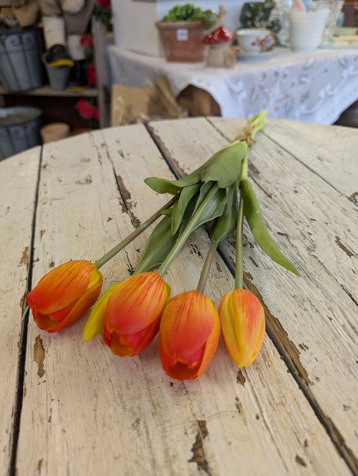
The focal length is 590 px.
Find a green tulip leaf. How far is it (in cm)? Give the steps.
Position in the image: (260, 226)
Opposite edges: (240, 182), (297, 275)
Apparent size = √((297 - 240)² + (275 - 182)²) = 109 px
True size ≈ 12.5 cm
Depth = focal length × true size / apparent size = 590 × 12.5 / 109 = 67.7 cm
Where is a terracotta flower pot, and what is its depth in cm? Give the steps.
Position in the image: (182, 40)
Opposite edges: (155, 24), (204, 54)
Apparent size = √((204 - 155)² + (54 - 24)²) = 57 px
True size ≈ 14.9 cm
Depth = focal length × true size / apparent size = 590 × 14.9 / 57 = 154.2 cm
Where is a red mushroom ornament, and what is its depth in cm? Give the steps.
Position in the image: (219, 47)
Opposite edges: (218, 66), (220, 25)
Apparent size = √((220 - 218)² + (66 - 25)²) = 41 px
True size ≈ 10.2 cm
Depth = focal length × true size / apparent size = 590 × 10.2 / 41 = 146.8 cm
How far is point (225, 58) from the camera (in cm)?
145.8
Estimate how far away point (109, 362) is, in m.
0.600
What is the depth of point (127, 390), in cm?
58.2
